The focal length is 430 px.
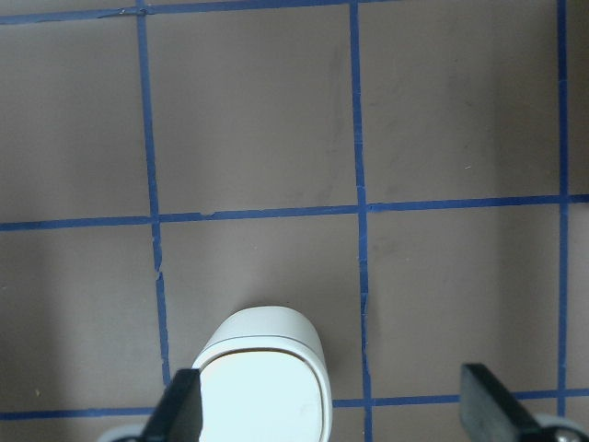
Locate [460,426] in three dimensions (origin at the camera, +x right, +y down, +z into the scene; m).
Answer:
(0.199, 0.259, 0.526)

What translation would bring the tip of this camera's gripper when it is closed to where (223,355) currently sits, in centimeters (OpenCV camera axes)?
(-8.0, 6.3, 22.0)

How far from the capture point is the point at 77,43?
476 millimetres

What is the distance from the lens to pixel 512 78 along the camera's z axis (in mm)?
481

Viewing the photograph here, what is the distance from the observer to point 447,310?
1.677ft

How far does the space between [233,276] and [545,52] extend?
1.445ft

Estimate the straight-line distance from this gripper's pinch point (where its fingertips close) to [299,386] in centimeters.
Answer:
23.6

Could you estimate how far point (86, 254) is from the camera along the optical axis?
1.649 feet

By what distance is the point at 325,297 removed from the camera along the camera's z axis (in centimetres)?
51.1

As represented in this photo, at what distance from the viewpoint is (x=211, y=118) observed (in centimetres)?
48.7

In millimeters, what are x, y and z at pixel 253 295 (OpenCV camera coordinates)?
(-56, 92, 510)

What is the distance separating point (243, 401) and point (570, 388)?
1.343ft

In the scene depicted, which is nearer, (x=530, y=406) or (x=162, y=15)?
(x=162, y=15)

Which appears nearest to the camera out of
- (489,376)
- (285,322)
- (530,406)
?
(489,376)

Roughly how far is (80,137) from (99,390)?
30.7cm

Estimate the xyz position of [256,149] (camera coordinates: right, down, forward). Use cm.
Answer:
(-5.0, -7.9, 49.1)

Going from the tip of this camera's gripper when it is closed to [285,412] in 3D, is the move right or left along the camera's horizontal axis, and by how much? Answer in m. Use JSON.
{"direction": "left", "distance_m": 0.024}

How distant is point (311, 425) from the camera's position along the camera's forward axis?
1.253 feet

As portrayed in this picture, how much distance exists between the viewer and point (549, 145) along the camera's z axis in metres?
0.489

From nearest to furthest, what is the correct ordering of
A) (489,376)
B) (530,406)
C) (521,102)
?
(489,376)
(521,102)
(530,406)

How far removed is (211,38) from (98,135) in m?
0.170

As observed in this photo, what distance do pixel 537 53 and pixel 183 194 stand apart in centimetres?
43.5

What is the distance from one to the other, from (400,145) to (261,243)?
0.648 ft

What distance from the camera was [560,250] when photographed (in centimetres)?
50.2

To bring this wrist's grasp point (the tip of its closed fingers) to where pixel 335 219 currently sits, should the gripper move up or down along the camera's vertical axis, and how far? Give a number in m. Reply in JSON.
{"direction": "up", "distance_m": 0.058}

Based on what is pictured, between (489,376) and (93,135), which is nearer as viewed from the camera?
(489,376)
